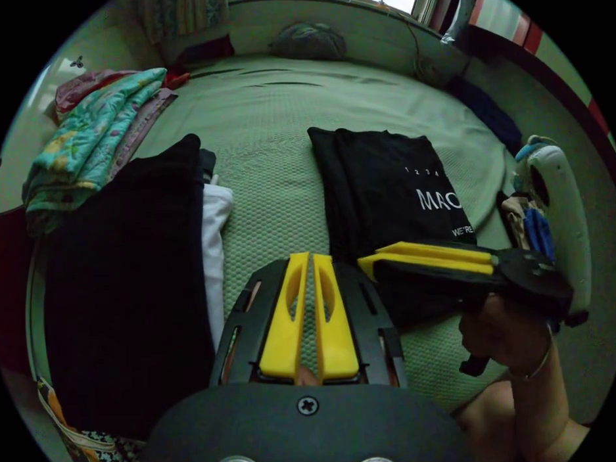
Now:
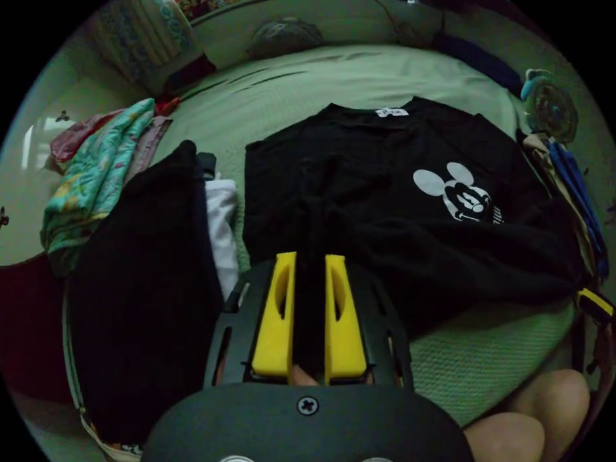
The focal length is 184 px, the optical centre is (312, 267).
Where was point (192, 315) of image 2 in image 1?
[178, 318]
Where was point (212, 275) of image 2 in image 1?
[200, 282]
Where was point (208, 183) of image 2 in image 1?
[206, 186]
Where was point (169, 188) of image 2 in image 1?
[170, 186]
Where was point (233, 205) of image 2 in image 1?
[226, 215]
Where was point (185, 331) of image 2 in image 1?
[169, 332]
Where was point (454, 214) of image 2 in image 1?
moved
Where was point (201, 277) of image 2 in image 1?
[190, 283]
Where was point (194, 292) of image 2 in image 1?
[182, 296]
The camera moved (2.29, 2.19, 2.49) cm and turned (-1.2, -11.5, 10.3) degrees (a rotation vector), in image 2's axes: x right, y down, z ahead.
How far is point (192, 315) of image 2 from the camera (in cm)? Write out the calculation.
In image 1: (178, 318)
Lens distortion: too large to triangulate
Estimated depth ≈ 15.0 cm
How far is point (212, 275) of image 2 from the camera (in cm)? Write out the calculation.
In image 1: (200, 282)
Lens distortion: too large to triangulate
Estimated depth ≈ 16.8 cm
